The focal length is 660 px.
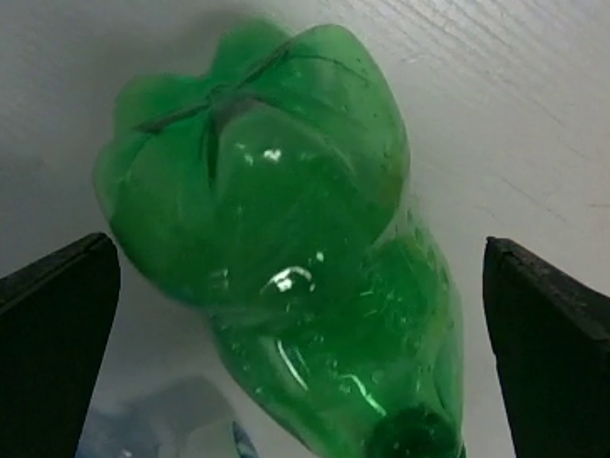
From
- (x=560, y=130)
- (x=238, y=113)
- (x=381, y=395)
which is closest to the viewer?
(x=238, y=113)

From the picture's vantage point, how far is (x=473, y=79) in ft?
0.58

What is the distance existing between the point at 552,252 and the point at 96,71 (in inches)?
5.65

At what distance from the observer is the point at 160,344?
201 millimetres

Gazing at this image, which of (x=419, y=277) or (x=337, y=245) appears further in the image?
(x=419, y=277)

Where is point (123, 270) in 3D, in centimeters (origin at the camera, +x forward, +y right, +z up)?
(18.9, -5.1, -1.2)

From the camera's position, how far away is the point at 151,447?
0.670ft

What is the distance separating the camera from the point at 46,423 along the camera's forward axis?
0.383ft

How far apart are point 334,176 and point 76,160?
8.8cm

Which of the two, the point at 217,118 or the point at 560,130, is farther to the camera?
the point at 560,130

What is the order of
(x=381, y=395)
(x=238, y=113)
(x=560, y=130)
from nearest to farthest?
(x=238, y=113) → (x=381, y=395) → (x=560, y=130)

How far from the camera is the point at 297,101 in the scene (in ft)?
0.38

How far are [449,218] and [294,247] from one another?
0.09 meters

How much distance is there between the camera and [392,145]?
12.7 centimetres

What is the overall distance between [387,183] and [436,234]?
76 millimetres

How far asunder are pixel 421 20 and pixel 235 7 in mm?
49

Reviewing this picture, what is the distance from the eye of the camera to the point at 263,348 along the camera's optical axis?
0.456 ft

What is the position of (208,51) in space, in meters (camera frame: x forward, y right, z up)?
(0.166, -0.025, 0.046)

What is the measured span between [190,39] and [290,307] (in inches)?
3.08

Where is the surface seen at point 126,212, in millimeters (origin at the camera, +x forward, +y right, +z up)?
(122, -33, 3)

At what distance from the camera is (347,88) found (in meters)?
0.12

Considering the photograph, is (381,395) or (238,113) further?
(381,395)

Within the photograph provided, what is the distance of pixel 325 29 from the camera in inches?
5.06
